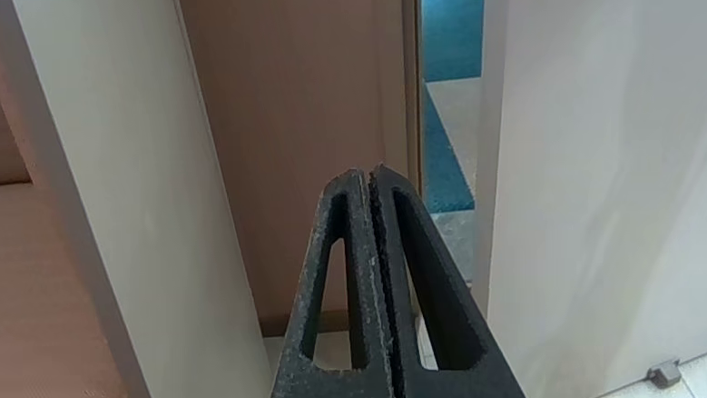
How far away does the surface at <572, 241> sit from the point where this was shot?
The surface at <572, 241> sits about 72.7 cm away.

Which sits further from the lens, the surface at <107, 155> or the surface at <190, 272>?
The surface at <190, 272> is the farther one.

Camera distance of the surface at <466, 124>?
171.2 cm from the camera.

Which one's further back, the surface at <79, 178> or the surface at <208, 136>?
The surface at <208, 136> is more distant.

